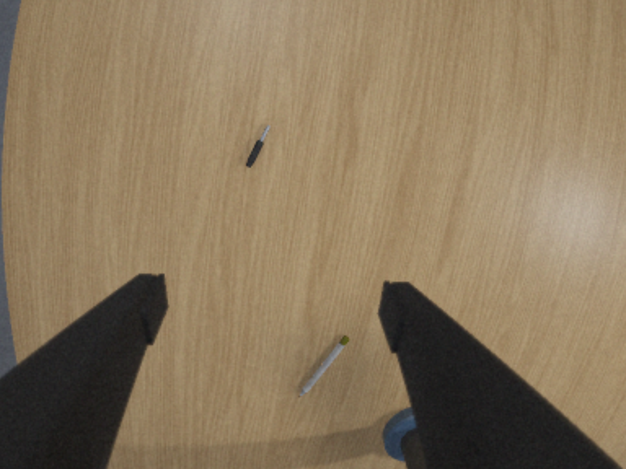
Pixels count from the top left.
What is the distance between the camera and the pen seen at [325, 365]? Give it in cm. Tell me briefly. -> Approximately 44.0 centimeters.
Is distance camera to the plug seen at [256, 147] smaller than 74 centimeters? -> Yes
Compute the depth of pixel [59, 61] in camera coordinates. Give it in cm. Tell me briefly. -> Close to 34.6 centimeters.
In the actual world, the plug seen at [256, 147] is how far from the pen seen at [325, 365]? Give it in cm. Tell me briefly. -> Best guess: 25.0 centimeters.
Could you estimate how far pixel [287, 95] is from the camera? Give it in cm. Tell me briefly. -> 37.3 centimeters.
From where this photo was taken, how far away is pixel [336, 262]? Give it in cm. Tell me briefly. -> It's roughly 41.8 centimeters from the lens.
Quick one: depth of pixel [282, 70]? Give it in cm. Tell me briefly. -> 36.7 centimeters.
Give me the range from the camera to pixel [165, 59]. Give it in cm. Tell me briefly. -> Depth: 35.6 centimeters.
